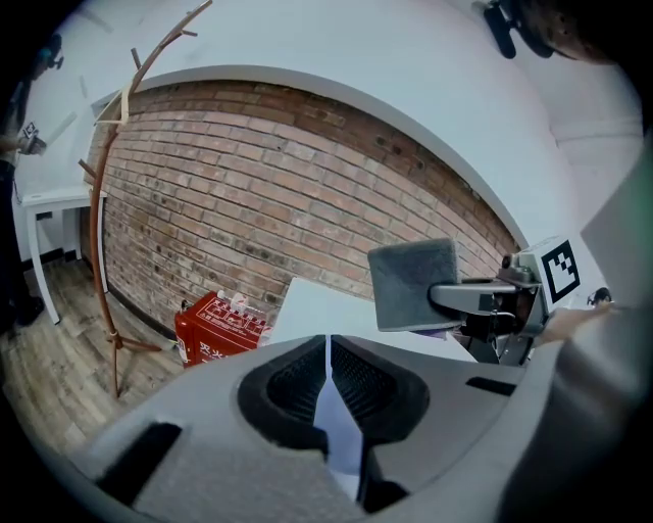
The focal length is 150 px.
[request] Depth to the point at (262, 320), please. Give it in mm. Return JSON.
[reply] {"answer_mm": 568}
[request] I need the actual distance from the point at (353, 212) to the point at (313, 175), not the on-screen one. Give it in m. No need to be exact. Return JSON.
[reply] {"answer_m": 0.20}
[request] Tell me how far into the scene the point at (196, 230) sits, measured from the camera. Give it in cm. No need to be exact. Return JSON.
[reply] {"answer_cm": 53}
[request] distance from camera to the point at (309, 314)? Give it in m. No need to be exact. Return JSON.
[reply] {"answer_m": 0.42}
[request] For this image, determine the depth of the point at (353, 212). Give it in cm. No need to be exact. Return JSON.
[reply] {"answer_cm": 57}
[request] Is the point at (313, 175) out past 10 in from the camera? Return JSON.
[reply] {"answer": true}
